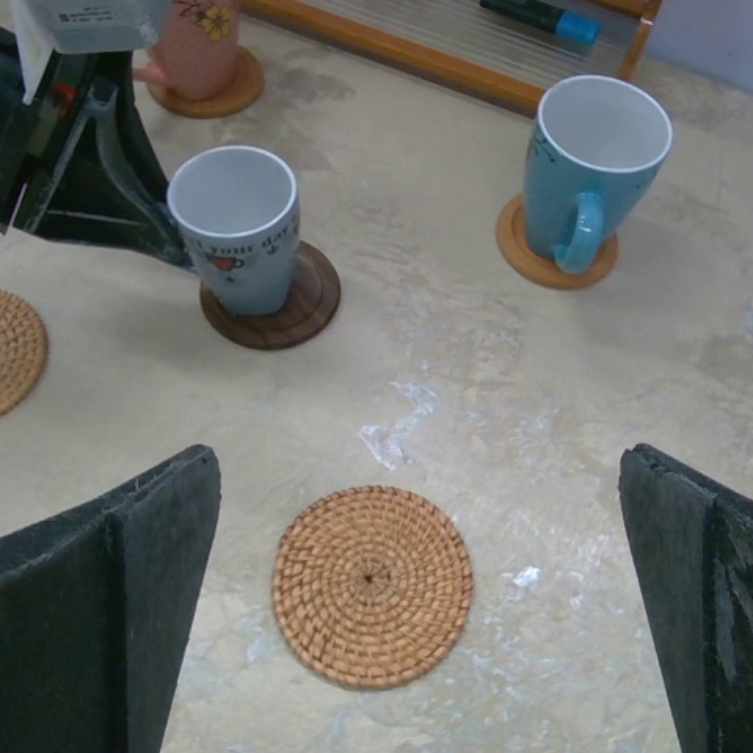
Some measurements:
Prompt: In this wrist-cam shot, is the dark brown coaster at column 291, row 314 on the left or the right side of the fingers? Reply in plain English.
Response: Left for the dark brown coaster at column 291, row 314.

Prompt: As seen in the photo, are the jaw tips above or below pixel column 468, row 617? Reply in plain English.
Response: The jaw tips appear above pixel column 468, row 617 in the photo.

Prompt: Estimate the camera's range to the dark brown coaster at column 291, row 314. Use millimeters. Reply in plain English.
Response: I'd say 436 millimeters.

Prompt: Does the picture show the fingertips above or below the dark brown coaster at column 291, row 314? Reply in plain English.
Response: In the picture, the fingertips are below the dark brown coaster at column 291, row 314.

